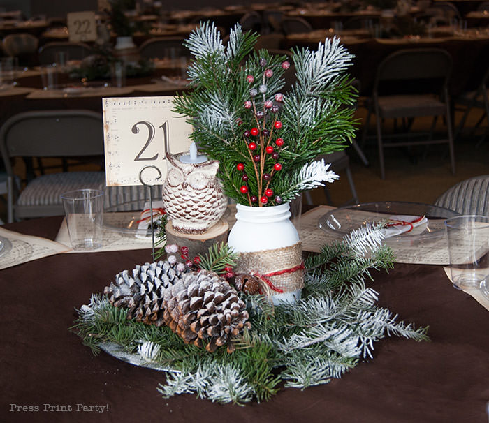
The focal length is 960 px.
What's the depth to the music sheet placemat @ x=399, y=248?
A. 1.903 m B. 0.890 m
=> A
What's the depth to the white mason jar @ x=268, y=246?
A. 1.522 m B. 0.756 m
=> A
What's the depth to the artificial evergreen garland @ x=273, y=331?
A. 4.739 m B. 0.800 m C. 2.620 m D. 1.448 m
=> D
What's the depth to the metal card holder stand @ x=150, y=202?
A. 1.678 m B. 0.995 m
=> A
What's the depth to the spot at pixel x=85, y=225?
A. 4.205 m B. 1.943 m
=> B
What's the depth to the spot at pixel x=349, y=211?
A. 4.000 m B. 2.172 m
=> B
